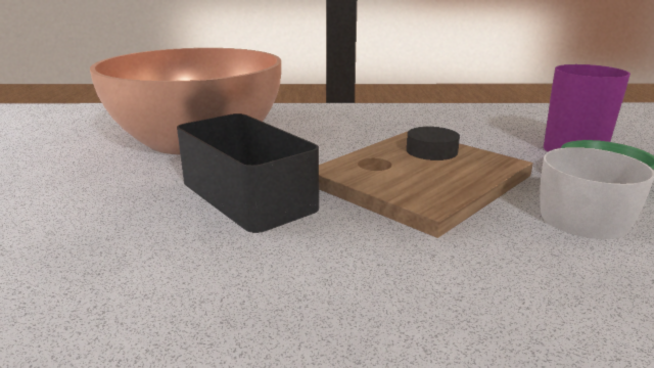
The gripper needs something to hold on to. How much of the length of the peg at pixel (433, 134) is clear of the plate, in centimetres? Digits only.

1.6

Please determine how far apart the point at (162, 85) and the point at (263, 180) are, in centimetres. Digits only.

14.4

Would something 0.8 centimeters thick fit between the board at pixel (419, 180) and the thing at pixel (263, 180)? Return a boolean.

True

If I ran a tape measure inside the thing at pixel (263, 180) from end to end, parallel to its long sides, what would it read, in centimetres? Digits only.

11.2

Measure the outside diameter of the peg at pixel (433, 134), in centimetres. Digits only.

4.5

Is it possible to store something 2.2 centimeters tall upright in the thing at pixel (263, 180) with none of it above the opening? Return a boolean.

True

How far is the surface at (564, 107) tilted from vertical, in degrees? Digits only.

2

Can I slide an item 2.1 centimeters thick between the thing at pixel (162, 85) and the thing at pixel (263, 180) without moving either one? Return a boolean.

False

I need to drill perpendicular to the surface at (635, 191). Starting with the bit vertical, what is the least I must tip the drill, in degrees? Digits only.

89

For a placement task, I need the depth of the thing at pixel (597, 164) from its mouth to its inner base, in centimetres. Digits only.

3.6

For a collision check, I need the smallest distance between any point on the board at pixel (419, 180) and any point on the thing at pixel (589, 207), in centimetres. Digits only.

2.8

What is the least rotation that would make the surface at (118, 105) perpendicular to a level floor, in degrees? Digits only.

15

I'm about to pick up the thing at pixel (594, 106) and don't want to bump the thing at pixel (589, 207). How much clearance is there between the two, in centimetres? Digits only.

8.8

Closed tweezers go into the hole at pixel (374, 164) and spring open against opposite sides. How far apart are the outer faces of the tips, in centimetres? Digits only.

2.8

